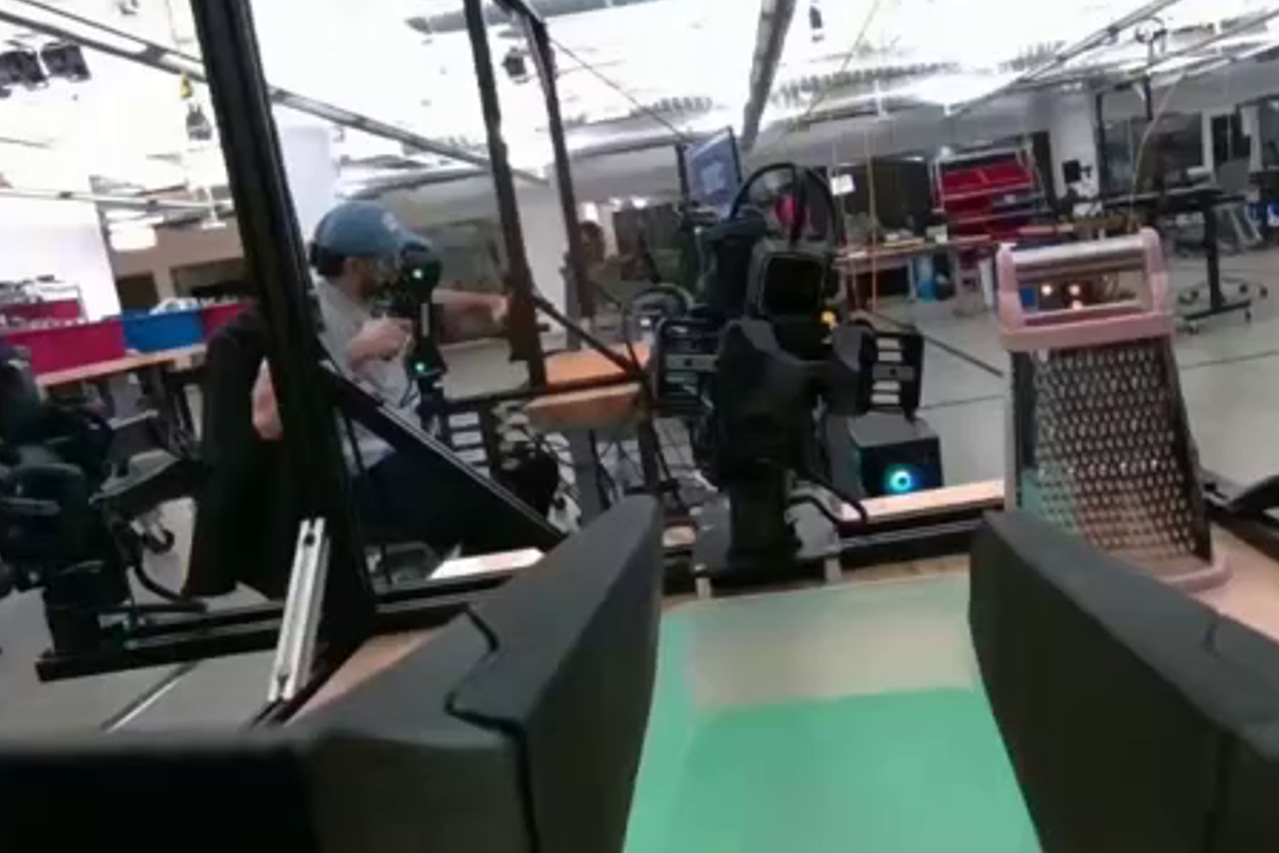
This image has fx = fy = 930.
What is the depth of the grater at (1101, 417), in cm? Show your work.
True size ≈ 11.7 cm
Endpoints: (1012, 436), (1183, 401)
Size in pixels = √((1183 - 1012)² + (436 - 401)²) = 175 px
Distance = focal length × true size / size in pixels = 930 × 11.7 / 175 = 62.2 cm
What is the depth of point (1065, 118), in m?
5.701
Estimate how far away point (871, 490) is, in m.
2.676
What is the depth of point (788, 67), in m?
5.256
